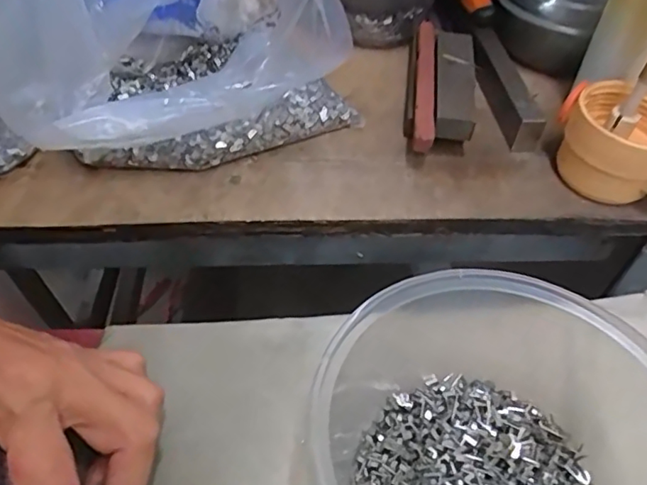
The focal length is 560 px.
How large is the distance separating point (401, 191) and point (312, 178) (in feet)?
0.178

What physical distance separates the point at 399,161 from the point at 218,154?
11.4 cm

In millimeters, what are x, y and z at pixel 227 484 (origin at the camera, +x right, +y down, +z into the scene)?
(-41, 104, 242)

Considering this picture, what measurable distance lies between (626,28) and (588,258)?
15.0 cm

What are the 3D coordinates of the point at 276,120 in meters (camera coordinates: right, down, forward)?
(-0.029, -0.076, 0.349)

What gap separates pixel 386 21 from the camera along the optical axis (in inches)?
16.44

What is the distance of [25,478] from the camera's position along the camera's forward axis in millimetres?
198

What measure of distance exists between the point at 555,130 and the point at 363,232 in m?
0.140

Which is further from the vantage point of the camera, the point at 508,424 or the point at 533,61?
the point at 533,61

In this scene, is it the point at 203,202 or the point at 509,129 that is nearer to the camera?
the point at 203,202

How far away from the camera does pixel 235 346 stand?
0.299 meters

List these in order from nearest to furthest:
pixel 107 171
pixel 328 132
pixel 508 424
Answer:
pixel 508 424 < pixel 107 171 < pixel 328 132

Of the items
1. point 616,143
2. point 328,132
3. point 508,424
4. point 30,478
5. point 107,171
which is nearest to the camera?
point 30,478

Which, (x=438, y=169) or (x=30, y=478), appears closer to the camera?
(x=30, y=478)

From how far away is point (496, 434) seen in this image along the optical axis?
0.242m

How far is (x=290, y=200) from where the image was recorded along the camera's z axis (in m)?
0.325

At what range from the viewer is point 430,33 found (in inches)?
15.81

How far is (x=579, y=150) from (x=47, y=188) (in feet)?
1.012

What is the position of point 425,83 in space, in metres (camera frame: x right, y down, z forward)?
(0.065, -0.102, 0.358)

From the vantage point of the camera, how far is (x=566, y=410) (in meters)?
0.253

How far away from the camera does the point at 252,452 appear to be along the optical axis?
252 mm

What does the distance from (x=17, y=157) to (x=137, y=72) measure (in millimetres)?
97

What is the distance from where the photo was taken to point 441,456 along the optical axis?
0.239 m
